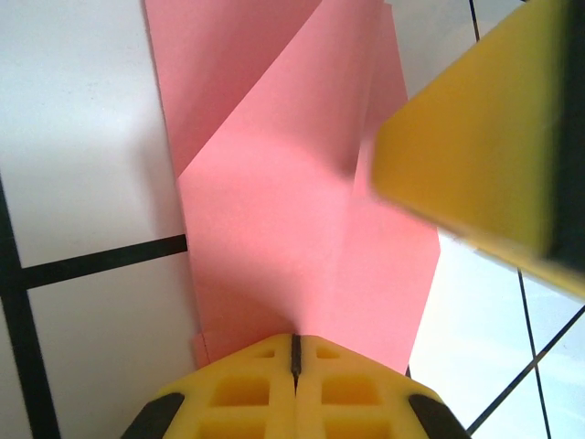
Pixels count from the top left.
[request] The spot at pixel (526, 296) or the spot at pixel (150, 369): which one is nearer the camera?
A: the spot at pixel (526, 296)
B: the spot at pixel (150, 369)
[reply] B
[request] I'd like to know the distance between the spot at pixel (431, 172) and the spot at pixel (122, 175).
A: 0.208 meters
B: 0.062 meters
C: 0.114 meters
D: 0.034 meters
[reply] B
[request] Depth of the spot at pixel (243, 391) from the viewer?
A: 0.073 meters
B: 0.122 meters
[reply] A
